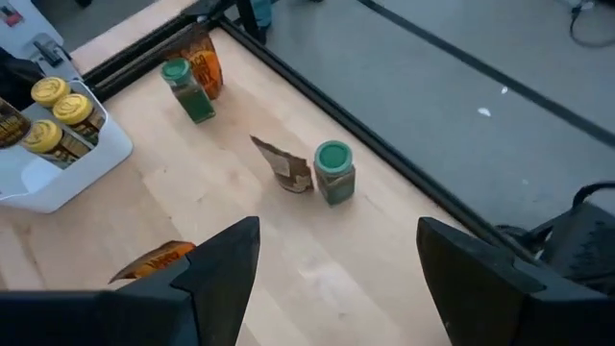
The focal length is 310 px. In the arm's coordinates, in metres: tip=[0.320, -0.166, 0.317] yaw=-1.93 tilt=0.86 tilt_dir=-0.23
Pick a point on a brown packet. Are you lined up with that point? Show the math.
Brown packet: pixel (289, 166)
Spot straight below the gripper: (357, 307)
Offset right in the image ≈ -0.072 m
Offset up in the image ≈ 0.161 m
Image right, in the arm's axes = (cos(yaw), sin(yaw)) = (cos(-1.93), sin(-1.93)) = (-0.352, -0.936)
Image up, in the arm's axes = (-sin(yaw), cos(yaw)) = (0.936, -0.352)
Move = offset right × image right + offset up × image up = -0.072 × (-0.352, -0.936) + 0.161 × (0.936, -0.352) = (0.176, 0.011) m
Goal = tip + move = (0.320, -0.166) + (0.176, 0.011) = (0.496, -0.155) m
Distance to move = √(0.176² + 0.011²) = 0.176 m
Lined up (within 0.02 m)? 0.176 ≥ 0.02, so no
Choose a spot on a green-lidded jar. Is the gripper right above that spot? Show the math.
Green-lidded jar: pixel (333, 167)
Spot straight below the gripper: (357, 307)
Offset right in the image ≈ -0.015 m
Offset up in the image ≈ 0.144 m
Image right, in the arm's axes = (cos(yaw), sin(yaw)) = (cos(-1.93), sin(-1.93)) = (-0.352, -0.936)
Image up, in the arm's axes = (-sin(yaw), cos(yaw)) = (0.936, -0.352)
Move = offset right × image right + offset up × image up = -0.015 × (-0.352, -0.936) + 0.144 × (0.936, -0.352) = (0.140, -0.037) m
Goal = tip + move = (0.320, -0.166) + (0.140, -0.037) = (0.460, -0.203) m
Distance to move = √(0.140² + (-0.037)²) = 0.145 m
Lined up (within 0.02 m)? 0.145 ≥ 0.02, so no
